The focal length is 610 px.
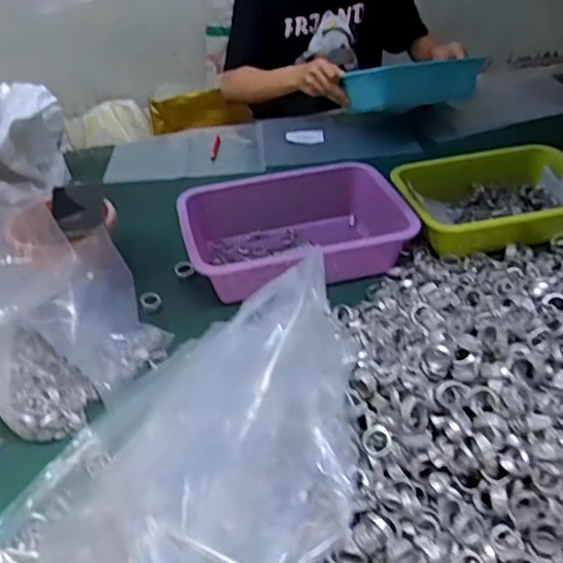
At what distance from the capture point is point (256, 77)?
50.60 inches

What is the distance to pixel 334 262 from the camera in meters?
0.866

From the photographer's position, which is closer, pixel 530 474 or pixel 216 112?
pixel 530 474

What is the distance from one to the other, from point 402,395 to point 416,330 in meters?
0.113

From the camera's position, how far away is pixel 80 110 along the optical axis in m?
2.207

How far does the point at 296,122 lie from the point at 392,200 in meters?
0.450

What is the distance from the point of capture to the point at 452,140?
1.165 meters

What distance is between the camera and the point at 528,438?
1.660ft

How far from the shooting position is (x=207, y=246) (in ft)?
3.015

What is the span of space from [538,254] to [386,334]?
358 millimetres

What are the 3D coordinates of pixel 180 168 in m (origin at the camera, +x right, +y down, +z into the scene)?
(-0.188, -0.211, 1.138)

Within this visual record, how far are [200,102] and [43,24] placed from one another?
717mm

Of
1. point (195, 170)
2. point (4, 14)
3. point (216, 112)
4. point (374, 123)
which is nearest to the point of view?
point (195, 170)

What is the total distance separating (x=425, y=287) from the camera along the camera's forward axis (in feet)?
2.551

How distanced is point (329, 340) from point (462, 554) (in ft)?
0.629

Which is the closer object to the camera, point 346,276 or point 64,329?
point 64,329

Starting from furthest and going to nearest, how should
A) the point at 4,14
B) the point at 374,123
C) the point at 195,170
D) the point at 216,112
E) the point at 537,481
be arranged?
the point at 4,14 → the point at 216,112 → the point at 374,123 → the point at 195,170 → the point at 537,481

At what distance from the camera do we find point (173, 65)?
2.142m

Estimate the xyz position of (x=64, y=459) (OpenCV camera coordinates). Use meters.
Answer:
(-0.219, 0.179, 0.606)

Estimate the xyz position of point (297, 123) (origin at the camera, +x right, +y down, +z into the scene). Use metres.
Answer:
(0.033, -0.325, 1.265)

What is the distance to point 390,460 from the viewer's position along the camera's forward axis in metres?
0.533

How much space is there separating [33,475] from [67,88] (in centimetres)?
183.9
